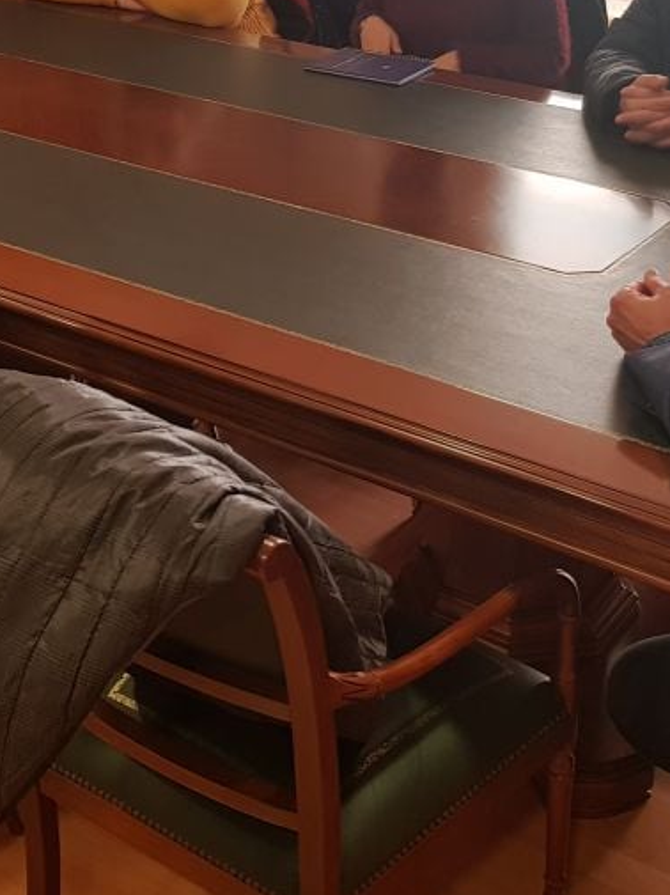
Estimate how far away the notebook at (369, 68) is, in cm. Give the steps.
Endpoints: (308, 63), (428, 74)
True span ≈ 22.6 cm
Span in pixels = √((428 - 308)² + (74 - 63)²) = 121 px
Focal length ≈ 1400 px
Depth = focal length · true span / span in pixels = 1400 · 22.6 / 121 = 261.5 cm
